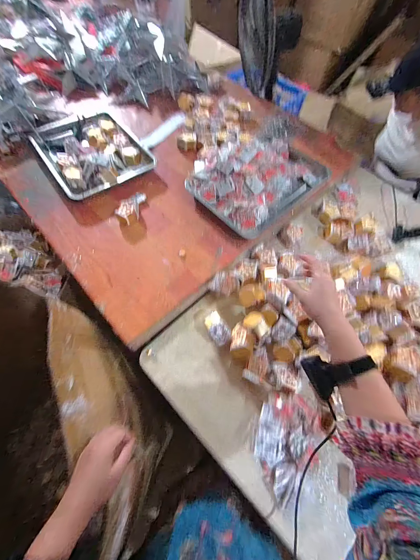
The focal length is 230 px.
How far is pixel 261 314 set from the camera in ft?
2.122

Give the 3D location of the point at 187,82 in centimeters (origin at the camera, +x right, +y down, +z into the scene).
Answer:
(-11.2, -96.7, 114.4)

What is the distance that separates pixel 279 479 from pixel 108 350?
20.60 inches

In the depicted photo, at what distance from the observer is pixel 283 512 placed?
50.2 centimetres

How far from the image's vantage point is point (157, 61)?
1.125 metres

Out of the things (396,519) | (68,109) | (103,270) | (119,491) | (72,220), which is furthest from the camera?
(68,109)

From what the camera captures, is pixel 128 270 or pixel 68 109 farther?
pixel 68 109

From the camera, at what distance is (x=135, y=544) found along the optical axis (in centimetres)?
65.7

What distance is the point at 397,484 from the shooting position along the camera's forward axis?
27.1 cm

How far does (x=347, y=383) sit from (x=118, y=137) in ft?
3.599

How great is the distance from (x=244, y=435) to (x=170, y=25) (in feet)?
7.697

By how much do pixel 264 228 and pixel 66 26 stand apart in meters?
1.417

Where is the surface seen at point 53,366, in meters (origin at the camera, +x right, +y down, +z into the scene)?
(-0.303, 0.167, 0.452)

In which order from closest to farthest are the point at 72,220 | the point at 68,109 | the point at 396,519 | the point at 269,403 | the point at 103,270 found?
1. the point at 396,519
2. the point at 269,403
3. the point at 103,270
4. the point at 72,220
5. the point at 68,109

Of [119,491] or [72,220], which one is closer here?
[119,491]

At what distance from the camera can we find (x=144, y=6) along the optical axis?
155.2 centimetres

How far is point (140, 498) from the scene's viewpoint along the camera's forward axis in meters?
0.514

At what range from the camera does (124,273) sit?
2.317ft

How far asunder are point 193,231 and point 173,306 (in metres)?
0.277

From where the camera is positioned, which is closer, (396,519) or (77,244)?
(396,519)

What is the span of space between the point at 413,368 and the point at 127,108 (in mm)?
1437

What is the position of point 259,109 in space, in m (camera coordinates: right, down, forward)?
(0.230, -0.788, 1.086)

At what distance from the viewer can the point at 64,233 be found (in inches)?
29.83
